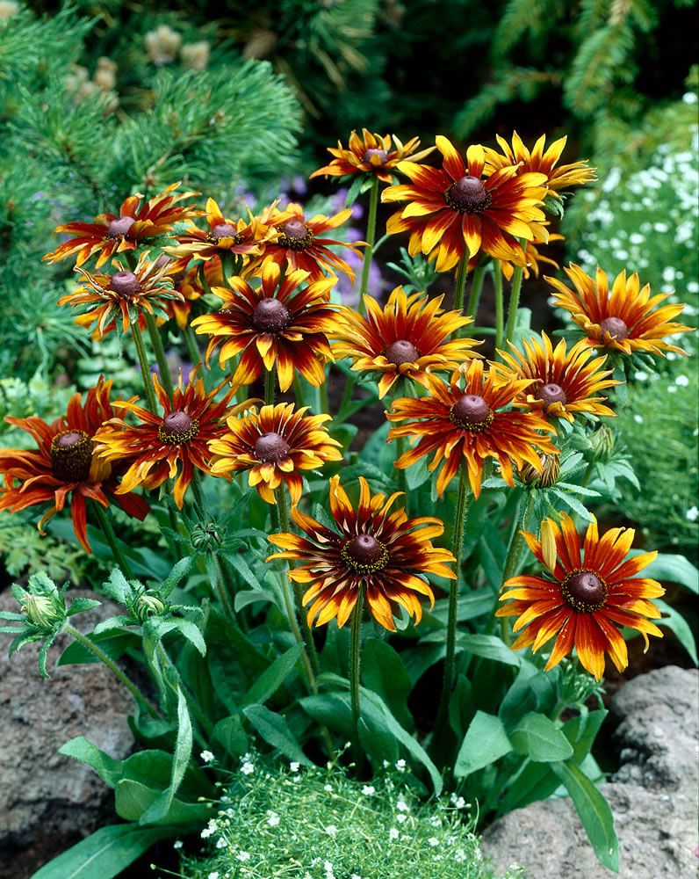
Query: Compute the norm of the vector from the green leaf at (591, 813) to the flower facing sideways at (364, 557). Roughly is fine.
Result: About 18cm, straight-line.
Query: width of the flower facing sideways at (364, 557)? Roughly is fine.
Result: 7cm or so.
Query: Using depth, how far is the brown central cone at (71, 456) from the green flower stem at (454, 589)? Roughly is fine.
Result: About 18cm apart.
